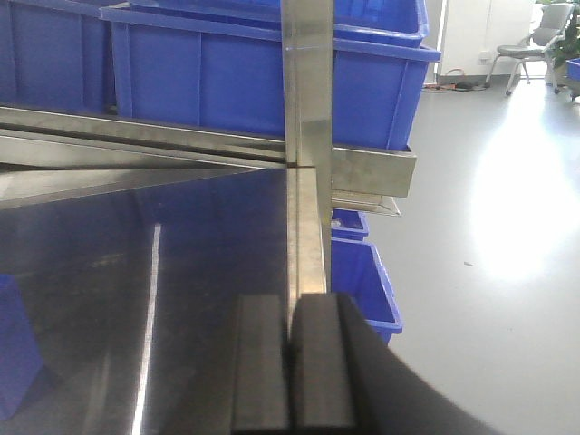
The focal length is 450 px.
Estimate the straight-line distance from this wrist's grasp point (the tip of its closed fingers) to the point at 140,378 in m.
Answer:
0.215

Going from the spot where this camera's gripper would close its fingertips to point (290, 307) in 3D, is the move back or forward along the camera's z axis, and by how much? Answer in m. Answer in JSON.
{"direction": "forward", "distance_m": 0.221}

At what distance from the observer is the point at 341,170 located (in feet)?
2.165

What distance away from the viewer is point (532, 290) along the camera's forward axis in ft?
5.766

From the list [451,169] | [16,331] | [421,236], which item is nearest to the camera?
[16,331]

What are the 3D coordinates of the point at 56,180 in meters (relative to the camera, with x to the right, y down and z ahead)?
(-0.303, -0.029, 0.595)

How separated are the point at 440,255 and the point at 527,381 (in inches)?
27.20

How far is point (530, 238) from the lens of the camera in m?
2.217

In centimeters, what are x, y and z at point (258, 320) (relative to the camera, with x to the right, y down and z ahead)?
(-0.7, 2.8, 10.6)

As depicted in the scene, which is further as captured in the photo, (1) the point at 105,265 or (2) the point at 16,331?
(1) the point at 105,265

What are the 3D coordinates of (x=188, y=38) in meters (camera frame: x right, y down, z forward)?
(-0.136, -0.225, 0.619)

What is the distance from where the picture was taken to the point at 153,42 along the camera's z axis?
623 millimetres

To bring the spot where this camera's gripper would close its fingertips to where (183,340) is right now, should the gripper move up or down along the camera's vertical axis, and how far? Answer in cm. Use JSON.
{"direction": "down", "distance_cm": 6.8}

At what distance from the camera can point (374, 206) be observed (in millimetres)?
715

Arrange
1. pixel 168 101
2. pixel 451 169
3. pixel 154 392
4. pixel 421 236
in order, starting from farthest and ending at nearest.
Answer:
pixel 451 169 → pixel 421 236 → pixel 168 101 → pixel 154 392

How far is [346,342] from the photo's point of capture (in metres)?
0.101

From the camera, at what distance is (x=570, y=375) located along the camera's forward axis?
1415 millimetres

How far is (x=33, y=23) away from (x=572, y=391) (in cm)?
162.1

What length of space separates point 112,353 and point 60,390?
1.48 inches

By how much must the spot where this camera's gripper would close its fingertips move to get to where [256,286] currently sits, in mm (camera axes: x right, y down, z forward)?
(-26, 39, 249)

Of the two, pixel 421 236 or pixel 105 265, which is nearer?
pixel 105 265

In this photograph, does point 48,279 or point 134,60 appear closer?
point 48,279

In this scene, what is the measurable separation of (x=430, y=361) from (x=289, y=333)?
1.424 metres

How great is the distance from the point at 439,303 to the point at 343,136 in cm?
118.8

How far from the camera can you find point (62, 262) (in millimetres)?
413

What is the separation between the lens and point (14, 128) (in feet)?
2.114

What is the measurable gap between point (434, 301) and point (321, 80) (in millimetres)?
1316
